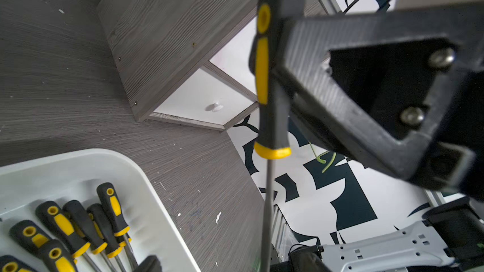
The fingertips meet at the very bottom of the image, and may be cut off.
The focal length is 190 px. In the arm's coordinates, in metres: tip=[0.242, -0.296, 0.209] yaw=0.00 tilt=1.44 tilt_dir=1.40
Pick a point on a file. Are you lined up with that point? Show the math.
File: pixel (262, 83)
Going straight down, the gripper lands at: (227, 266)
Gap right in the image: about -0.051 m (measured parallel to the ground, though from here the point appears right of the landing spot)
Gap up in the image: about 0.026 m
Image right, in the arm's axes = (cos(yaw), sin(yaw)) = (cos(0.00), sin(0.00)) = (1.000, 0.000)
Image up, in the arm's axes = (-sin(yaw), cos(yaw)) = (0.000, 1.000)
Move = gap right * image right + gap up * image up = -0.051 * (1.000, 0.000) + 0.026 * (0.000, 1.000) = (-0.051, 0.026) m
Target = tip + move = (0.242, -0.296) + (-0.051, 0.026) = (0.191, -0.270) m
Length of the move = sqrt((-0.051)^2 + 0.026^2) = 0.057 m
Lined up (within 0.02 m)? 0.057 >= 0.02, so no
